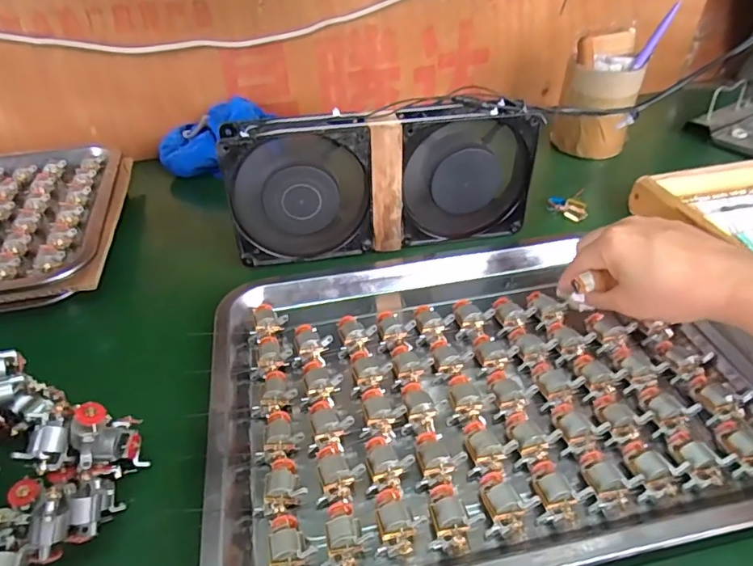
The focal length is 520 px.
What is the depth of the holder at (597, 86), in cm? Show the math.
Edges: (621, 30), (582, 158)
Real size ≈ 15.5 cm
Size in the image = sqrt((621 - 582)^2 + (158 - 30)^2) = 134 px
Depth = focal length * real size / size in the image = 520 * 15.5 / 134 = 60.1 cm
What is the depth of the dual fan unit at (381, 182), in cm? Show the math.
Edges: (226, 195), (535, 161)
Real size ≈ 27.4 cm
Size in the image = sqrt((535 - 226)^2 + (195 - 161)^2) = 311 px
Depth = focal length * real size / size in the image = 520 * 27.4 / 311 = 45.8 cm
